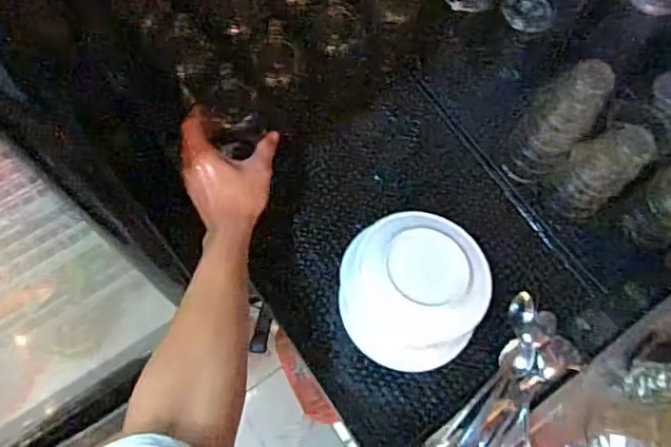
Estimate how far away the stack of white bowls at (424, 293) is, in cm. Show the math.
Endpoints: (415, 210), (415, 374)
Physical span ≈ 17.4 cm
Span in pixels = 374 - 210 = 164 px
Focal length ≈ 590 px
Depth = focal length * physical span / span in pixels = 590 * 17.4 / 164 = 62.6 cm
